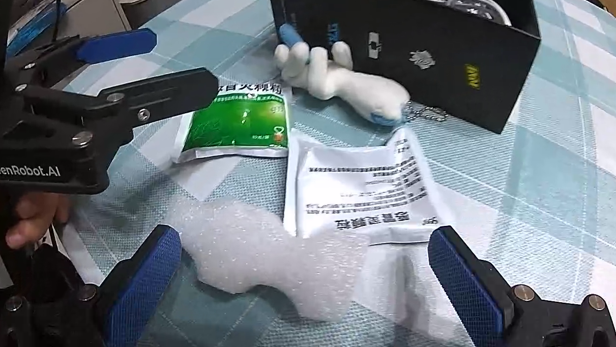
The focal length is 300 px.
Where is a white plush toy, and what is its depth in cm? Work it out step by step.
Pixel: (340, 85)
Opposite edges: (276, 47), (407, 102)
Span in the image = sqrt((407 - 276)^2 + (102 - 47)^2) = 142 px
Real span ≈ 8.9 cm
Depth = focal length * real span / span in the image = 300 * 8.9 / 142 = 18.8 cm
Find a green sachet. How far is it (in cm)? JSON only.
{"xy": [237, 124], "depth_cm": 18.0}
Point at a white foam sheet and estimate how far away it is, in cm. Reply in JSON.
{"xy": [271, 257], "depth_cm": 11.3}
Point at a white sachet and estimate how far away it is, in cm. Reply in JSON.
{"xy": [355, 193], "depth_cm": 14.7}
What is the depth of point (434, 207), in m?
0.134
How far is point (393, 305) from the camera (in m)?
0.117
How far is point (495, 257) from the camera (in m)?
0.122
